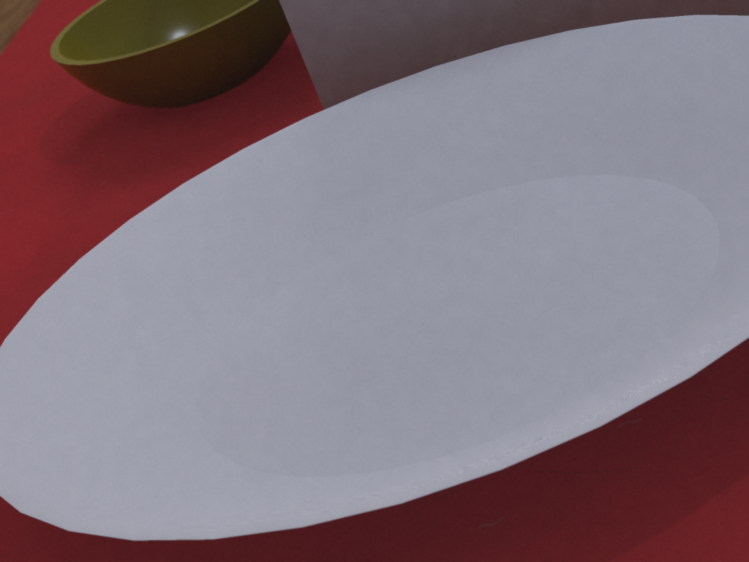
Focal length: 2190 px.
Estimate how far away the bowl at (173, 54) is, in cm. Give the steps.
Real size ≈ 7.4 cm
Edge pixels: (50, 54), (275, 54)
Size in pixels = 275 − 50 = 225 px
Depth = focal length × real size ÷ size in pixels = 2190 × 7.4 ÷ 225 = 72.0 cm
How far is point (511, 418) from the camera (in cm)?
44.6
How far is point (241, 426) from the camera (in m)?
0.487
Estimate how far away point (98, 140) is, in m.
0.717
